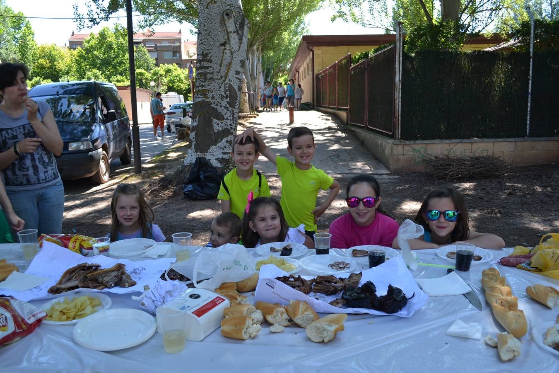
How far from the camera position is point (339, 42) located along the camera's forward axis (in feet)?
75.2

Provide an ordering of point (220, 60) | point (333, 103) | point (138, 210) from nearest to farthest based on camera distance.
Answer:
point (138, 210)
point (220, 60)
point (333, 103)

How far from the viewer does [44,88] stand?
1040cm

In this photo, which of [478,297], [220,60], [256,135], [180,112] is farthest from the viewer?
[180,112]

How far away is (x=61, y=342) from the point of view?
1679mm

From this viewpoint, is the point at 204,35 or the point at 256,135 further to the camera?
the point at 204,35

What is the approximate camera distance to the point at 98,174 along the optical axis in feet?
31.7

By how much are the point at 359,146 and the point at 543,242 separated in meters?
9.84

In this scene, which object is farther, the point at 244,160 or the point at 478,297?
the point at 244,160

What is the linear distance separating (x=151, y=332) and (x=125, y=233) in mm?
2041

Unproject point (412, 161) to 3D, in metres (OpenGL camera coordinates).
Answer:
(3.02, 0.56, -9.55)

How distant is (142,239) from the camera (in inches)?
123

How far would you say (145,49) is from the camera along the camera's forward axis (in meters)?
77.7

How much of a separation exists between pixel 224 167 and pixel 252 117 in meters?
13.5

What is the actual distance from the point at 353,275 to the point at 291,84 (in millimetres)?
26190

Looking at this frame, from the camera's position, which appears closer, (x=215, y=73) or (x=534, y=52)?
(x=215, y=73)

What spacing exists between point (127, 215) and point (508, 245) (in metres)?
4.40

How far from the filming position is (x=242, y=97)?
20578 mm

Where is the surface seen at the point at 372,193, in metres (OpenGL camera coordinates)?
(0.70, -0.05, -3.15)

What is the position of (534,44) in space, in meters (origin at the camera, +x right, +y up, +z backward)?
(6.17, 3.45, -10.19)

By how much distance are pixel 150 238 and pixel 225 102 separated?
16.5ft

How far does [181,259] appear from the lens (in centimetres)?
253

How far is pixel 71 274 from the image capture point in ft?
7.43
